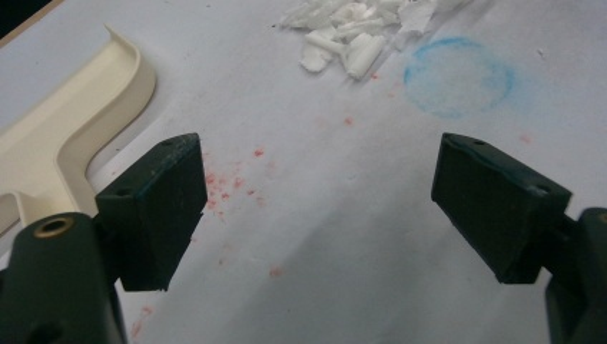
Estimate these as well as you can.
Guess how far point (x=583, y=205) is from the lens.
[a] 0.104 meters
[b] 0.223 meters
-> a
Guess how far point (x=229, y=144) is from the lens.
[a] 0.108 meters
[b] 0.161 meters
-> b
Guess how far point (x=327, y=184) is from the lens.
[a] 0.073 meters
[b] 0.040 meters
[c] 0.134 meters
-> c
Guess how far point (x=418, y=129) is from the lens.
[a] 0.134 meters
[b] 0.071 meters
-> a
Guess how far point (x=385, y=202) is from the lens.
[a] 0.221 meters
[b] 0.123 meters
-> b
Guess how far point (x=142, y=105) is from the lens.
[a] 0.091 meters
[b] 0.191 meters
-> b
